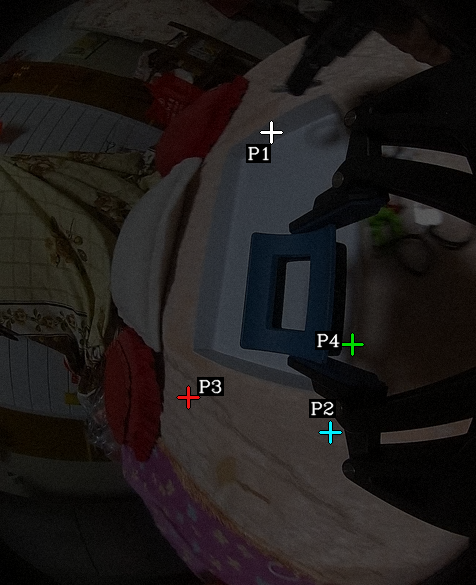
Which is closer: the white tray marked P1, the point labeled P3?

the white tray marked P1

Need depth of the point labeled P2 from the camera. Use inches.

6.3 inches

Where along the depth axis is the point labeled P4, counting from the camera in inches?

6.6 inches

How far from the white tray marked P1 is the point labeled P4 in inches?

12.5 inches

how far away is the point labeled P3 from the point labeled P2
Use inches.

10.0 inches

